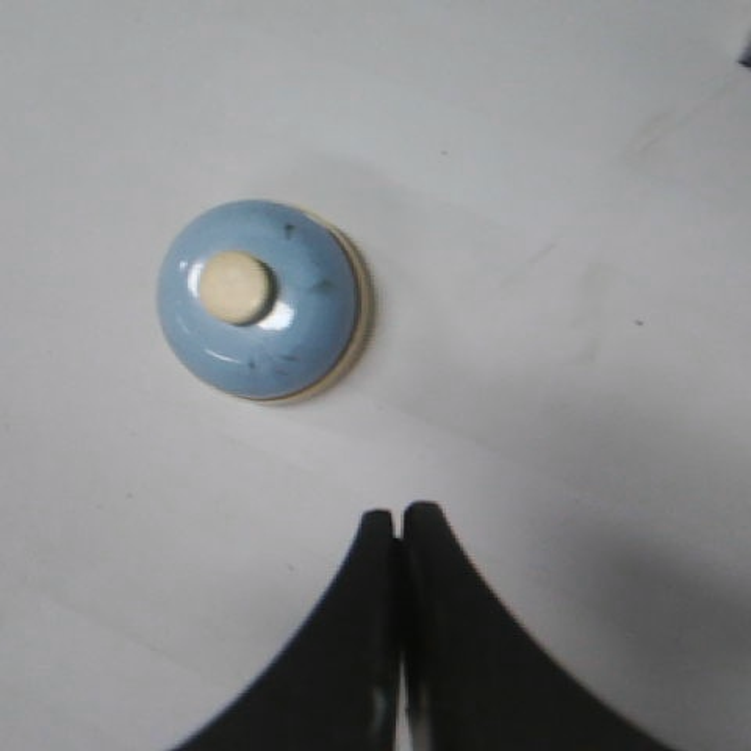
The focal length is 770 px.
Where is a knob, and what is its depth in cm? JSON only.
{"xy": [232, 285], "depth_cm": 21.1}
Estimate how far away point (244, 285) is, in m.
0.21
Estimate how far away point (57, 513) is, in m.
0.25
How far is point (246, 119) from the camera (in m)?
0.26
